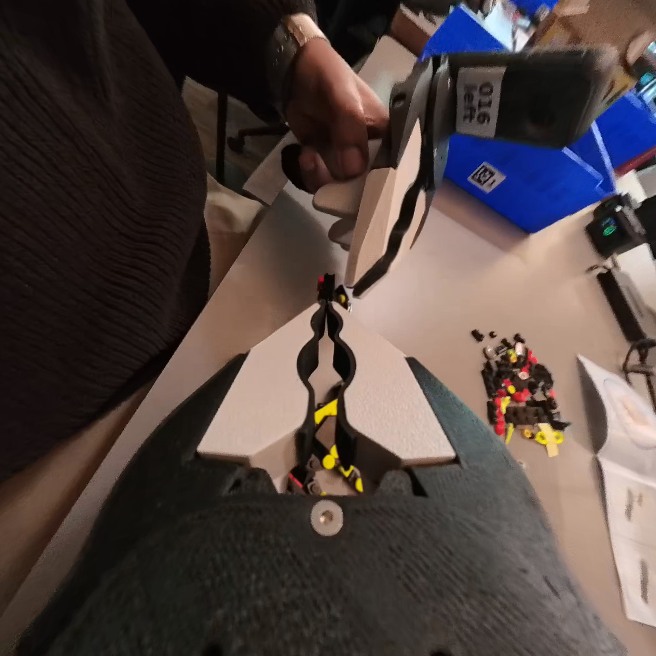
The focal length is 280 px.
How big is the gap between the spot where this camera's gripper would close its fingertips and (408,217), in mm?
85

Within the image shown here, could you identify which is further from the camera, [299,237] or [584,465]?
[584,465]

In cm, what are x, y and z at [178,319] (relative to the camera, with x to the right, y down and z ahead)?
(-10.5, -0.6, 19.3)

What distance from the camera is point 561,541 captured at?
0.808 feet

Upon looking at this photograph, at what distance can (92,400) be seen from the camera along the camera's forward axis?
14.8 cm

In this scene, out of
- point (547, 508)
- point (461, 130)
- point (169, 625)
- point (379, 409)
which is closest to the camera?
point (169, 625)

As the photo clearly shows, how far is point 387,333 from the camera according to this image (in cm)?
25.8

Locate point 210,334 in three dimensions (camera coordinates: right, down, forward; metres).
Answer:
(-0.083, 0.004, 0.195)

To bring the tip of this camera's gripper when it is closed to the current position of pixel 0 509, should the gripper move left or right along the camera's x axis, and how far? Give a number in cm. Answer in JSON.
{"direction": "left", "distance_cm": 16.5}

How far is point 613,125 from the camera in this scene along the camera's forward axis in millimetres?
558

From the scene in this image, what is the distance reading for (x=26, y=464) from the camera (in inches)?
5.29

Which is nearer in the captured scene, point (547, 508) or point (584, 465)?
point (547, 508)

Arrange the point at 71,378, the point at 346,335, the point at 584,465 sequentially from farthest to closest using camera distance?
the point at 584,465 → the point at 71,378 → the point at 346,335

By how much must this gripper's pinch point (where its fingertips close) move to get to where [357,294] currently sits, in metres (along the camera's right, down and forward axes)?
(0.017, -0.005, 0.006)

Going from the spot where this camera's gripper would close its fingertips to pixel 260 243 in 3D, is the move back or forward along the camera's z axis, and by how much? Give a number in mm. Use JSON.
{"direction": "forward", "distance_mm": 87}

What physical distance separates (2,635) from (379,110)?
13.17 inches

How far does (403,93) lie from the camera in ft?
0.483

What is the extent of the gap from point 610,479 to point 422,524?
39.8cm

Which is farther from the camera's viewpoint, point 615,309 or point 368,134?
point 615,309

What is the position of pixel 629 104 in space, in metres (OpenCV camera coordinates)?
(0.574, -0.425, 0.524)

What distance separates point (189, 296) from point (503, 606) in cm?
21.9

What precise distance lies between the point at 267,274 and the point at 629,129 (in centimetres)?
81.5

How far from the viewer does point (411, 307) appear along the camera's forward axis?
28.2cm

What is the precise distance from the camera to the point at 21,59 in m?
0.106

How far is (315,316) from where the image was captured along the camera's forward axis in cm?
11.9

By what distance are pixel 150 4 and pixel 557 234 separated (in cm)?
61.8

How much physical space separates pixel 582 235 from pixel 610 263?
0.257 feet
